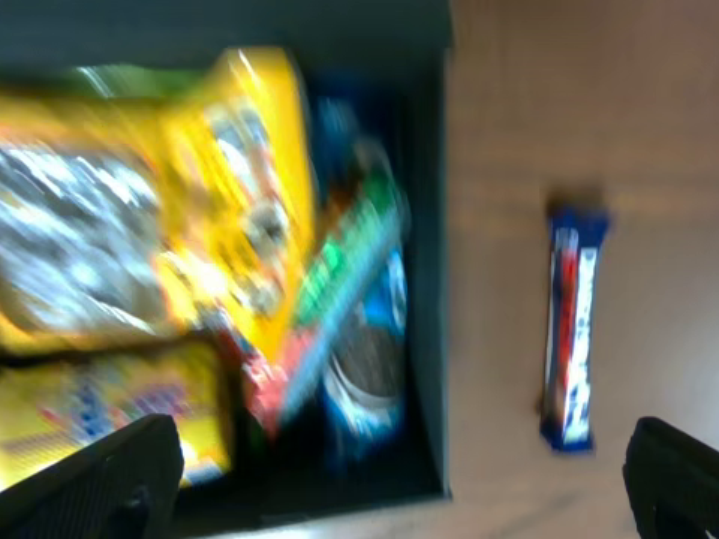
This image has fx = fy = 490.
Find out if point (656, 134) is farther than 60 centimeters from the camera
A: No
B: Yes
A
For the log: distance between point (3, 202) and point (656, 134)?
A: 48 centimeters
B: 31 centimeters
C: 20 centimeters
B
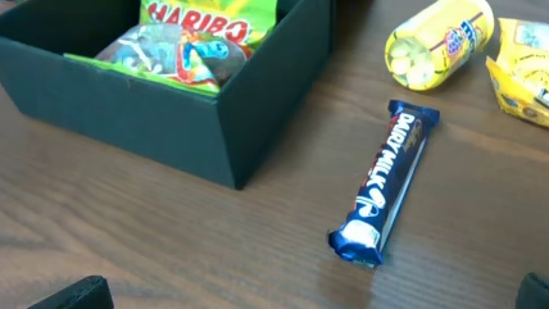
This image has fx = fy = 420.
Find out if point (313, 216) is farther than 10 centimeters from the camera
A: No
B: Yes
B
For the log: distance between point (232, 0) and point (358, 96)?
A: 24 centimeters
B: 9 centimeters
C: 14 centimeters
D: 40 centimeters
C
